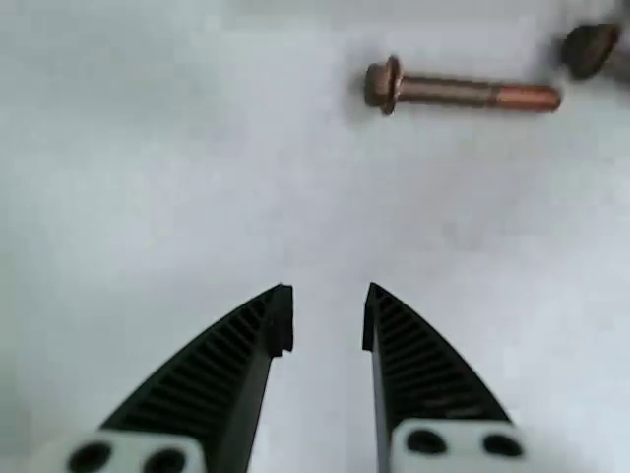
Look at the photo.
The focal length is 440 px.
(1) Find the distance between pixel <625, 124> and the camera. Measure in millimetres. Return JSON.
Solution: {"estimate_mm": 181}
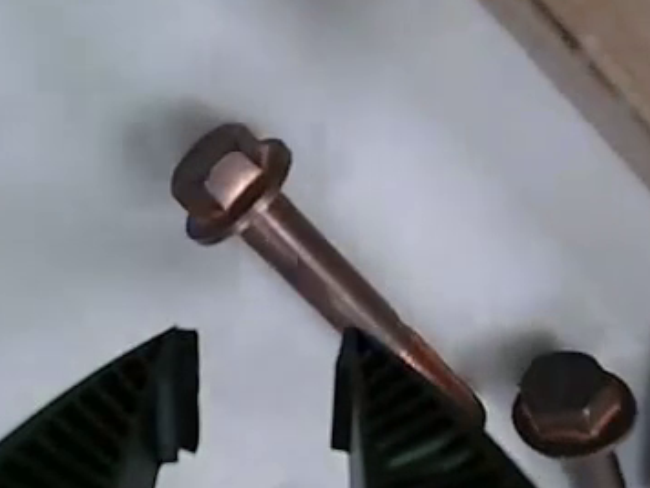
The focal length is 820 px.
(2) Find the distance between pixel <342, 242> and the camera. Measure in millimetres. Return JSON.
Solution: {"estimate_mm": 153}
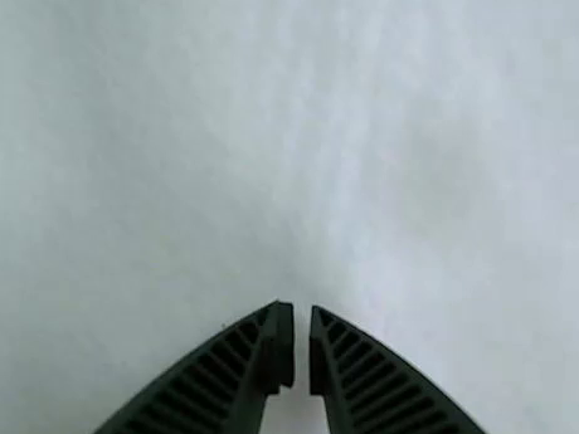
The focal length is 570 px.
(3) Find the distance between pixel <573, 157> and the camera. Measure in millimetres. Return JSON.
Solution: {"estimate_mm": 124}
